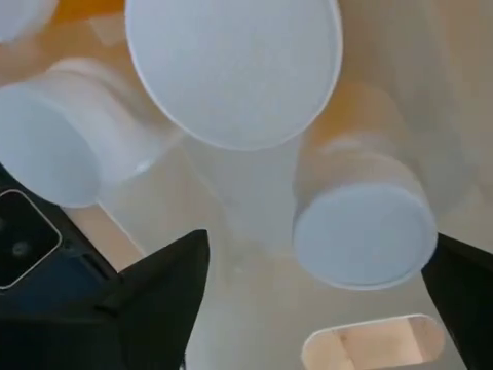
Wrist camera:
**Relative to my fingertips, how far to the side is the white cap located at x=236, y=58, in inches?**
Around 0.8 in left.

